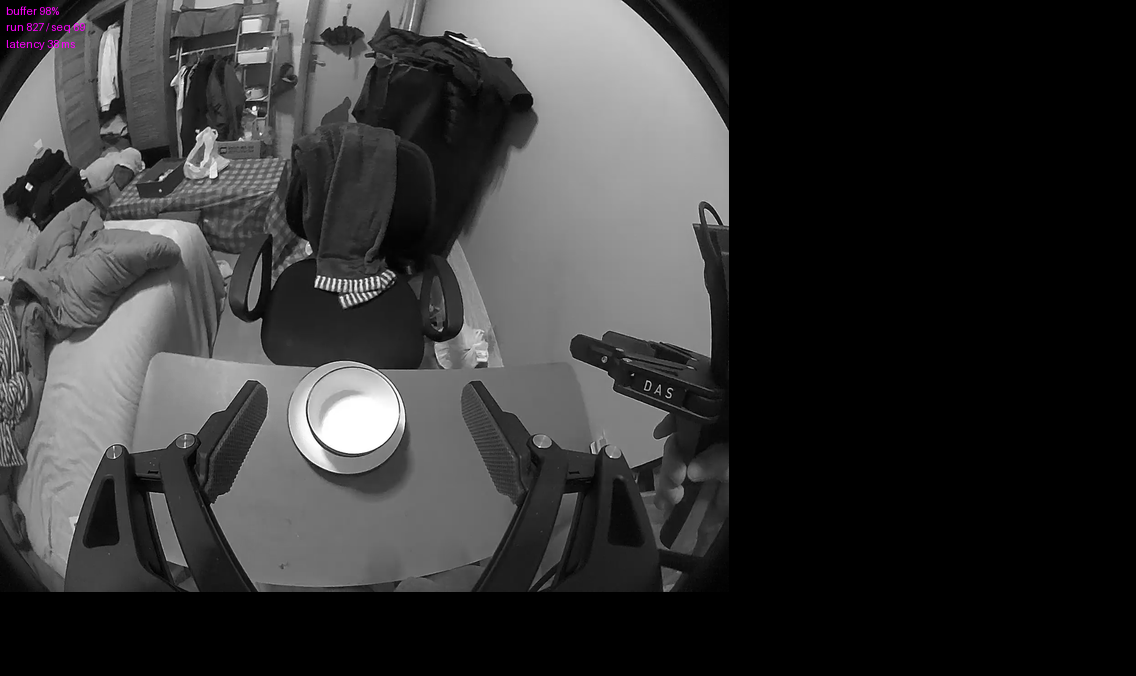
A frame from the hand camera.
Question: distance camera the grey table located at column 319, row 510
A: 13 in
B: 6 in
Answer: A

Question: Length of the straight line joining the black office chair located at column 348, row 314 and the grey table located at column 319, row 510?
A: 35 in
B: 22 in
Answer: B

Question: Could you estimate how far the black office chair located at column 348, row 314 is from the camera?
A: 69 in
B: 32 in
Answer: B

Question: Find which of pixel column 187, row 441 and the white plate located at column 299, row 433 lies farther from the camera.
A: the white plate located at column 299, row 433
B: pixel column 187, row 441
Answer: A

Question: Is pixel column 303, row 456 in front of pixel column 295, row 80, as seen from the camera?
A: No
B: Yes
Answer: B

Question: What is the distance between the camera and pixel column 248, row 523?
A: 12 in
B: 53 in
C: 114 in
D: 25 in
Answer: A

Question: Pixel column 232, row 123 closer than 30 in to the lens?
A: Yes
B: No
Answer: B

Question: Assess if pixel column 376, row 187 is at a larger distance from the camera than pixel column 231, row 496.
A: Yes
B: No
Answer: A

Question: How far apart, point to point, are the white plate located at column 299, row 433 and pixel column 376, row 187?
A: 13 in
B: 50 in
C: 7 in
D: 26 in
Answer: D

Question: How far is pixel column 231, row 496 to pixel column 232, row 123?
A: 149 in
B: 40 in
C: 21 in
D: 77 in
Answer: D

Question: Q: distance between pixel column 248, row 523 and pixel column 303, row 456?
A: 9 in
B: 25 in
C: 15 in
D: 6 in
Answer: D

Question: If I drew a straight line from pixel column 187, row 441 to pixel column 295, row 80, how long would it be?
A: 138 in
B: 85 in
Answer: B

